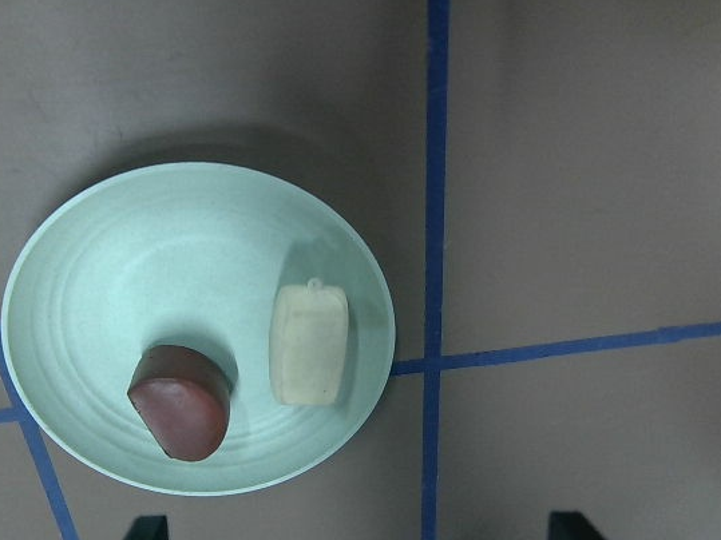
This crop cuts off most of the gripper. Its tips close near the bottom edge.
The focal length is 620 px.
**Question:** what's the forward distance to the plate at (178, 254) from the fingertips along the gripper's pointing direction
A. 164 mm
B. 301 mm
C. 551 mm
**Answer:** A

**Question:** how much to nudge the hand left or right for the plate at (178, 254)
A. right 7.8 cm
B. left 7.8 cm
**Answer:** B

